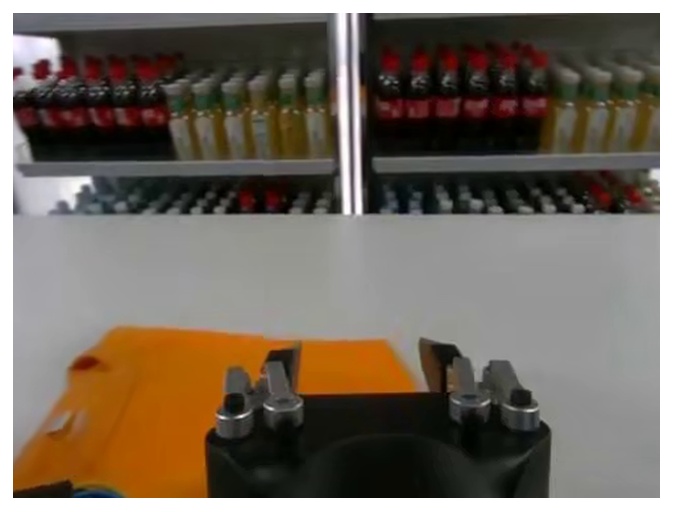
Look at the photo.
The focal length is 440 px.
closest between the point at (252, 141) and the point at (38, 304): point at (38, 304)
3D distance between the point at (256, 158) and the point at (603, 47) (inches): 42.2
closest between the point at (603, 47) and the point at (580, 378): point at (580, 378)
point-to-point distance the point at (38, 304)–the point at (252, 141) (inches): 30.4
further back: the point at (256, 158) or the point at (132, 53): point at (132, 53)
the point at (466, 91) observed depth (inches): 41.7
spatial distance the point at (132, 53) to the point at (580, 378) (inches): 59.9
